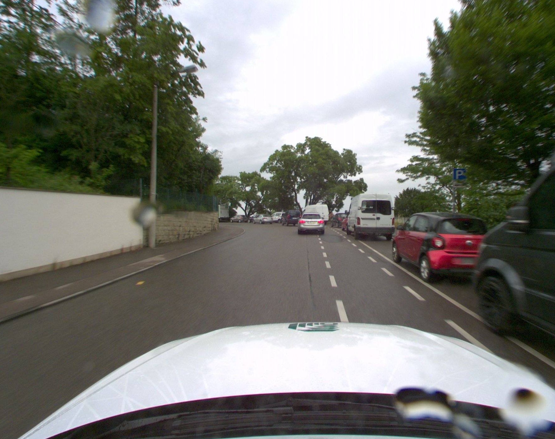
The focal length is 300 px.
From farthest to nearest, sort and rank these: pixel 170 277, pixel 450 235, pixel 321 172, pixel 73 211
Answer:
pixel 321 172 → pixel 73 211 → pixel 170 277 → pixel 450 235

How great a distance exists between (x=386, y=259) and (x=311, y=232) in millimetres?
11488

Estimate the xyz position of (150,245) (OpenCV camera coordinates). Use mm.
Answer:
(-5649, 1129, 14540)

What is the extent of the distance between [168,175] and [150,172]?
461cm

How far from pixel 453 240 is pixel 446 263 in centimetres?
53

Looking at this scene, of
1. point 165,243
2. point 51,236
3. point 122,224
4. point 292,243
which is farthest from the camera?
point 165,243

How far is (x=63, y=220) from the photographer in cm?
1016

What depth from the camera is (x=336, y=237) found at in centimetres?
1725

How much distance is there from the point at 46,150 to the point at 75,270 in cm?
978

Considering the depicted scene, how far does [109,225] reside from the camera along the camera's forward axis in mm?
12287

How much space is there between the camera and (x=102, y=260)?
11.0 metres

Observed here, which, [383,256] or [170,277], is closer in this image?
[170,277]

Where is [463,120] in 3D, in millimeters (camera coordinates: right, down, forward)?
(4047, -2122, 6121)

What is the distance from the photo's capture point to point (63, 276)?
855cm

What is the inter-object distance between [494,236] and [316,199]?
4972 centimetres

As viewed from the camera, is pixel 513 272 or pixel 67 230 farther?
pixel 67 230

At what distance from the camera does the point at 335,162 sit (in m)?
44.3

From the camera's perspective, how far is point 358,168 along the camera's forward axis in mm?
46339

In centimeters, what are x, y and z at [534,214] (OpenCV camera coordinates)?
(296, -5, 319)

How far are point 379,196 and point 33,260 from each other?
13496 millimetres

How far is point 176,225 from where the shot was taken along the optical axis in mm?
17918

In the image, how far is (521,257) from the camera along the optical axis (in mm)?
3303
